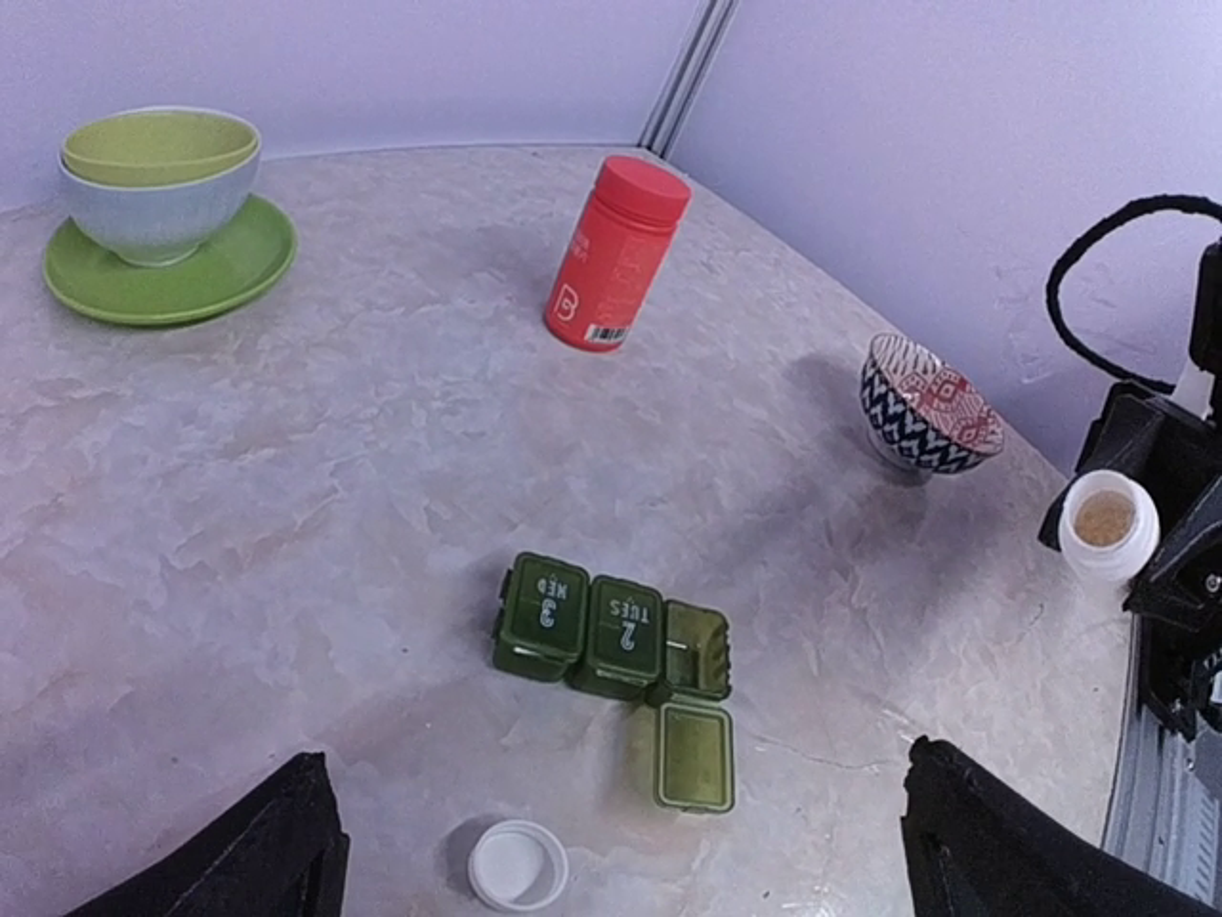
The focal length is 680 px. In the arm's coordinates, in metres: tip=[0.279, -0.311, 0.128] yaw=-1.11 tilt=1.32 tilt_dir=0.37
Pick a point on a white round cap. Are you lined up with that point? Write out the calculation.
White round cap: pixel (520, 860)
Where the gripper would land if lowered vertically: (481, 913)
Error right in the image: about 0.010 m
Error up in the image: about 0.018 m
Image right, in the arm's axes = (cos(yaw), sin(yaw)) = (cos(-1.11), sin(-1.11)) = (0.445, -0.896)
Image up, in the arm's axes = (-sin(yaw), cos(yaw)) = (0.896, 0.445)
Move = error right * image right + error up * image up = 0.010 * (0.445, -0.896) + 0.018 * (0.896, 0.445) = (0.021, -0.001) m
Target = tip + move = (0.279, -0.311) + (0.021, -0.001) = (0.300, -0.312) m
Length of the move = sqrt(0.021^2 + (-0.001)^2) = 0.021 m
Lined up (within 0.02 m)? 0.021 >= 0.02, so no
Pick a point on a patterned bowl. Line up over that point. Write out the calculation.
Patterned bowl: pixel (919, 438)
Where the gripper would land if lowered vertically: (481, 913)
Error right in the image: about 0.228 m
Error up in the image: about 0.262 m
Image right, in the arm's axes = (cos(yaw), sin(yaw)) = (cos(-1.11), sin(-1.11)) = (0.445, -0.896)
Image up, in the arm's axes = (-sin(yaw), cos(yaw)) = (0.896, 0.445)
Move = error right * image right + error up * image up = 0.228 * (0.445, -0.896) + 0.262 * (0.896, 0.445) = (0.336, -0.088) m
Target = tip + move = (0.279, -0.311) + (0.336, -0.088) = (0.615, -0.399) m
Length of the move = sqrt(0.336^2 + (-0.088)^2) = 0.347 m
Lined up to begin with (within 0.02 m)? 0.347 >= 0.02, so no
